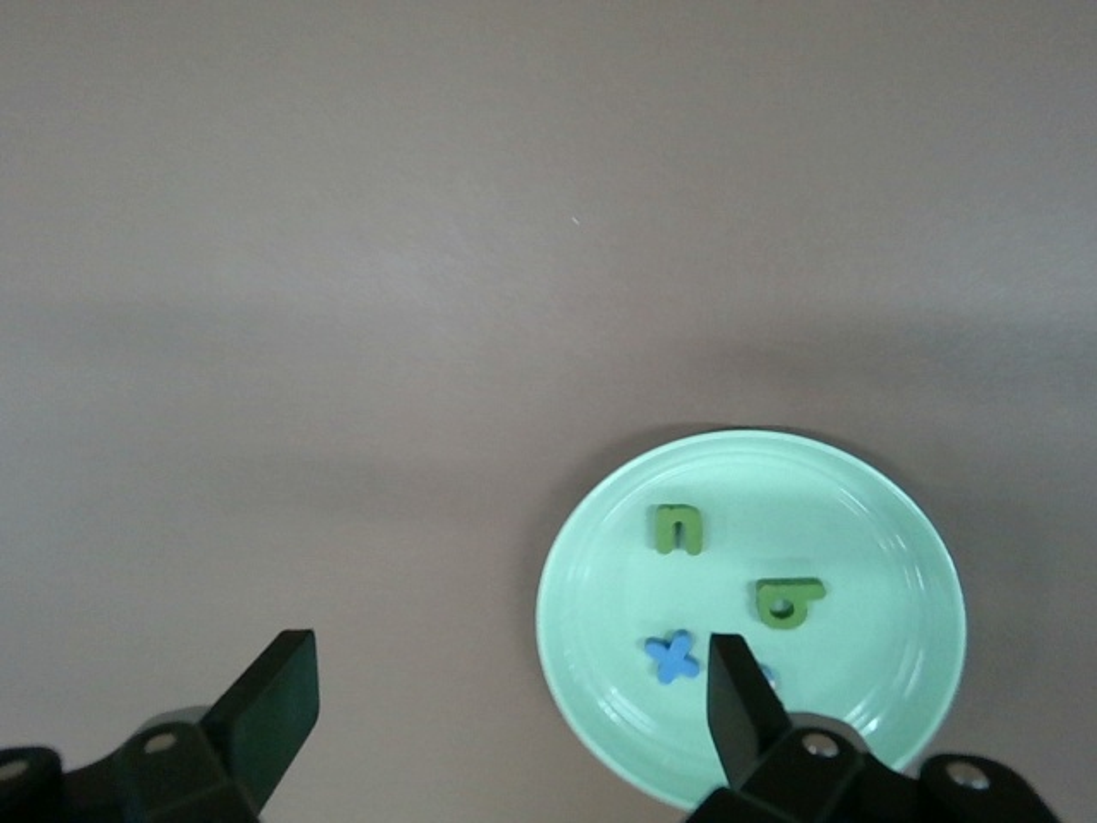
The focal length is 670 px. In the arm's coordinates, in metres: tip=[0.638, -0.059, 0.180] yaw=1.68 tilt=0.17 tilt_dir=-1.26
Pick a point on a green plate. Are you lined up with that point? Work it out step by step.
Green plate: at (794, 510)
Where the gripper would land: (588, 508)
Gap right in the picture ≈ 0.099 m
Gap up in the picture ≈ -0.006 m
Picture right, in the arm's axes = (cos(yaw), sin(yaw)) = (cos(1.68), sin(1.68)) = (-0.109, 0.994)
Picture up, in the arm's axes = (-sin(yaw), cos(yaw)) = (-0.994, -0.109)
Move = gap right * picture right + gap up * picture up = 0.099 * (-0.109, 0.994) + (-0.006) * (-0.994, -0.109) = (-0.005, 0.099) m
Goal = tip + move = (0.638, -0.059) + (-0.005, 0.099) = (0.633, 0.040) m
Distance to move = sqrt((-0.005)^2 + 0.099^2) = 0.099 m
Lined up (within 0.02 m)? 0.099 >= 0.02, so no
